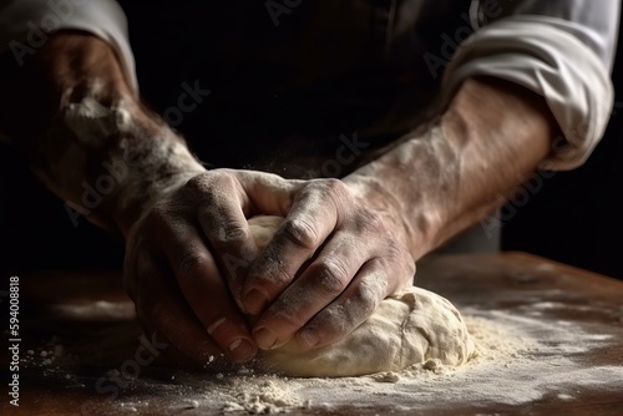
<question>Roughly how far is the raw dough @ column 379, row 335 from pixel column 414, row 356 in the actual scene, in m? Use a full sentence.</question>
<answer>As the crow flies, the raw dough @ column 379, row 335 to pixel column 414, row 356 is 0.030 m.</answer>
<question>Which is at a greater distance from the camera, pixel column 112, row 184 or pixel column 209, row 214? Use a full sentence.</question>
<answer>For pixel column 112, row 184 versus pixel column 209, row 214, the deeper object is pixel column 112, row 184.</answer>
<question>From the camera, how far is the raw dough, in m? Use a full sentence.</question>
<answer>The estimated depth of the raw dough from the camera is 0.865 m.</answer>
<question>Estimate, in the real 3D scene, the distance from pixel column 112, row 184 to pixel column 209, row 214. Measure in m. Use a full sentence.</question>
<answer>A straight line from pixel column 112, row 184 to pixel column 209, row 214 would be 0.170 m long.</answer>
<question>Depth estimate for pixel column 414, row 356, please. Measure in m. Use a full sentence.</question>
<answer>Looking through the camera, pixel column 414, row 356 is about 0.873 m away.</answer>
<question>How much distance separates the camera from pixel column 267, row 184, in m? Use a full sentence.</question>
<answer>As far as I can tell, pixel column 267, row 184 is 0.913 m from the camera.</answer>
